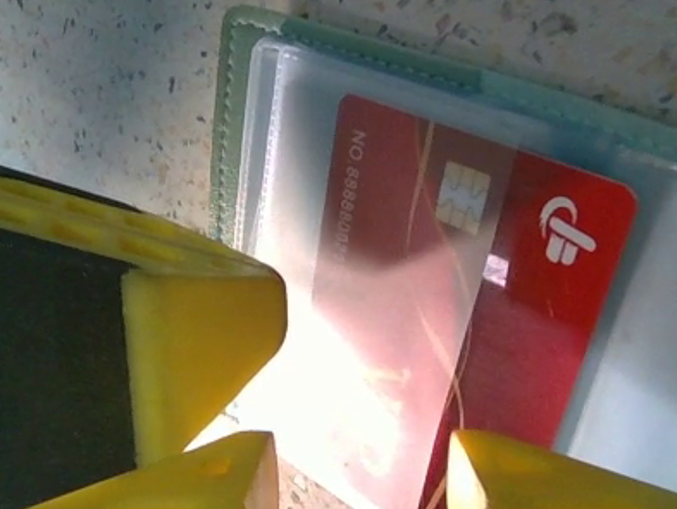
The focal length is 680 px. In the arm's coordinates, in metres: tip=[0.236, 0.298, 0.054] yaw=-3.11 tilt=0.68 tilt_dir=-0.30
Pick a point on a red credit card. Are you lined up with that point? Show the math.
Red credit card: at (471, 251)
Spot straight below the gripper: (484, 365)
Error right in the picture ≈ -0.003 m
Error up in the picture ≈ 0.020 m
Picture right, in the arm's axes = (cos(yaw), sin(yaw)) = (cos(-3.11), sin(-3.11)) = (-1.000, -0.032)
Picture up, in the arm's axes = (-sin(yaw), cos(yaw)) = (0.032, -1.000)
Move = error right * picture right + error up * picture up = -0.003 * (-1.000, -0.032) + 0.020 * (0.032, -1.000) = (0.004, -0.020) m
Goal = tip + move = (0.236, 0.298) + (0.004, -0.020) = (0.240, 0.278) m
Distance to move = sqrt(0.004^2 + (-0.020)^2) = 0.02040 m
Lined up (within 0.02 m)? 0.02040 >= 0.02, so no
